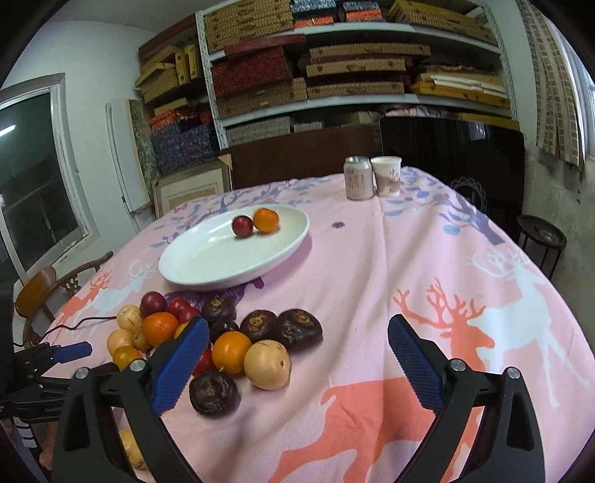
please estimate depth for the spot at pixel column 225, row 330
Use m. Roughly is fine. Just the number. 0.21
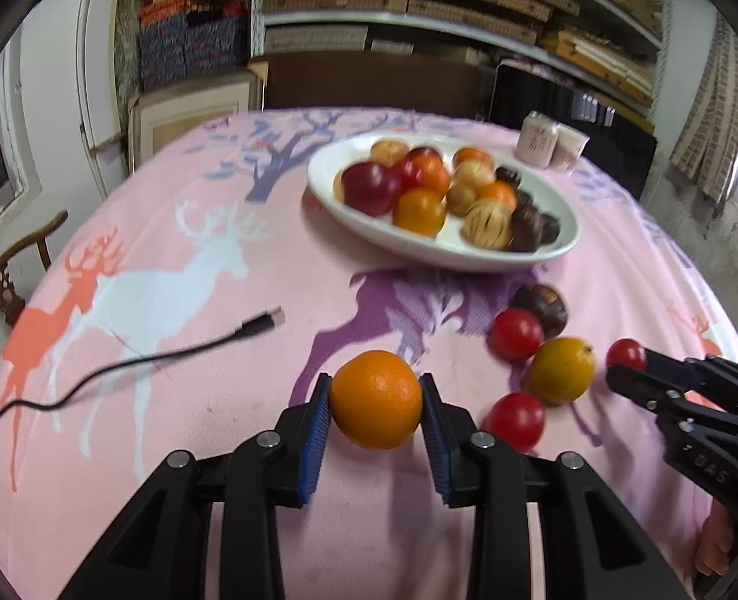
please estimate depth for the spot at pixel column 206, row 183
Use m. Roughly is fine. Just the number. 0.28
